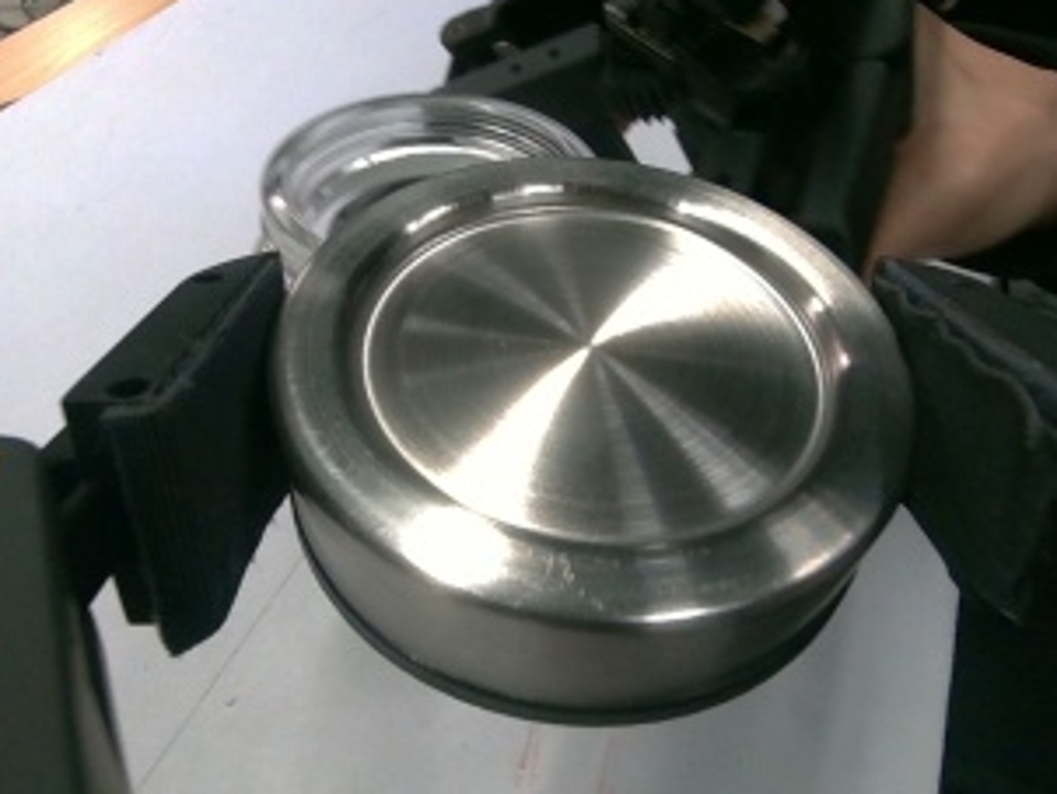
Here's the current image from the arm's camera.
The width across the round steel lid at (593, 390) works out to 70mm.
